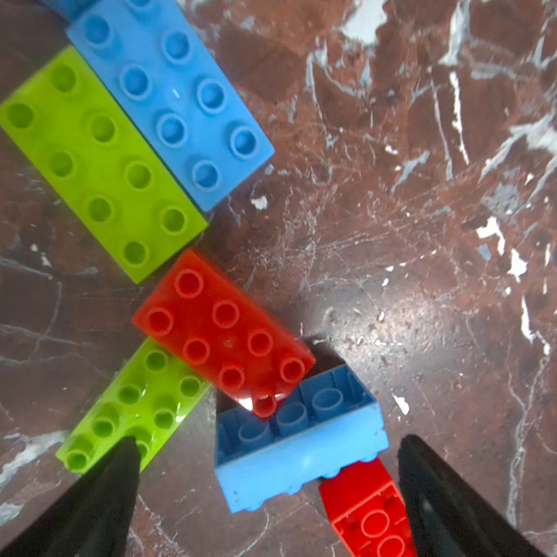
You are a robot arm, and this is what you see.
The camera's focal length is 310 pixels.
Horizontal and vertical move so the jaws point at the blue studded plastic brick @ [139, 45]? (in cm) Round it.
Left: 4 centimeters and up: 10 centimeters.
how far ahead along the gripper direction is the lime green brick @ [62, 119]
(in cm) Round it.
4 centimeters.
The lime green brick @ [62, 119] - up or down from the gripper's centerline in the wrist image?
Up.
how far forward must the claw go to be level with the blue studded plastic brick @ [139, 45]
(in cm) Round it.
5 centimeters.
Should the TCP slide left or right to align with the lime green brick @ [62, 119]?
Left.
